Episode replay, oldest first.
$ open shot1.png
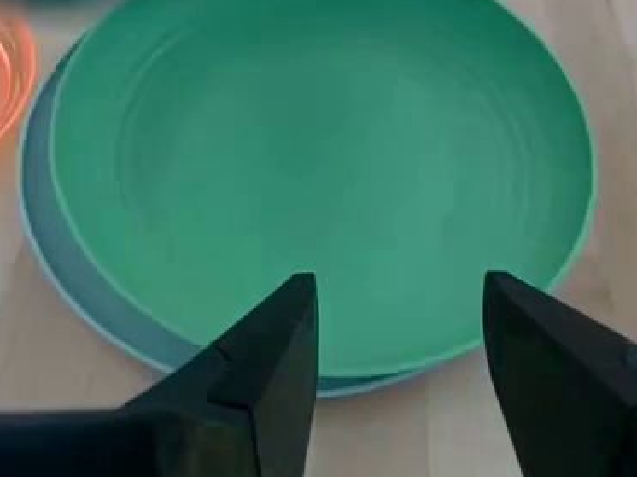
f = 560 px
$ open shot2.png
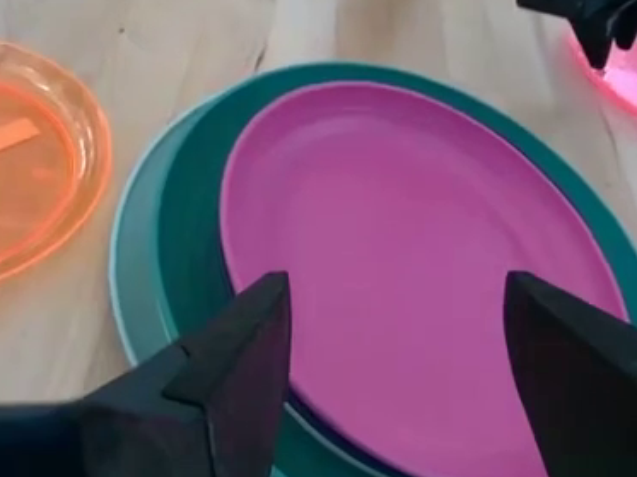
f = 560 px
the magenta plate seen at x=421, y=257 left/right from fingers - right by 2.3cm
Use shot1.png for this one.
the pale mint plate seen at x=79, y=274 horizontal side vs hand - left
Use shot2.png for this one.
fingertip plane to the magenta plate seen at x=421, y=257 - 12.1cm
